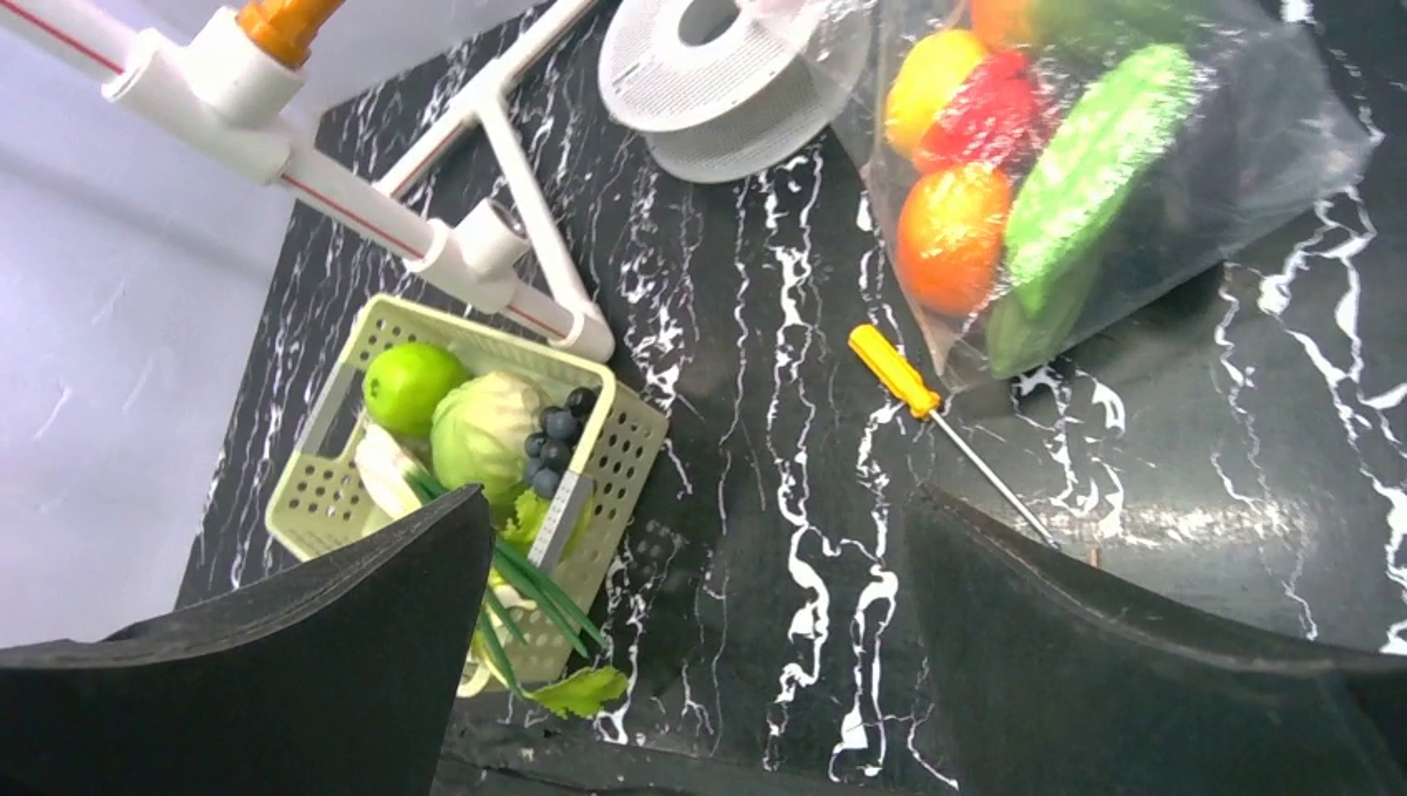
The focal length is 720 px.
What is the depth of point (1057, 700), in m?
0.084
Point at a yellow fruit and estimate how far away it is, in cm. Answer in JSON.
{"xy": [944, 57], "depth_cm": 39.4}
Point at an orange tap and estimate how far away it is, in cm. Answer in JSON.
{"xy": [286, 40], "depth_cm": 29.6}
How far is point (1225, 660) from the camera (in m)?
0.065
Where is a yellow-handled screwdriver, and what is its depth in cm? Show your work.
Position in the image: (886, 364)
Endpoints: (854, 329), (1059, 544)
Size in the image = sqrt((1059 - 854)**2 + (544 - 329)**2) = 297 px
True size ~ 16.1 cm
Distance = focal length * true size / size in the image = 720 * 16.1 / 297 = 39.0 cm
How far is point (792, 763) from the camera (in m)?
0.387
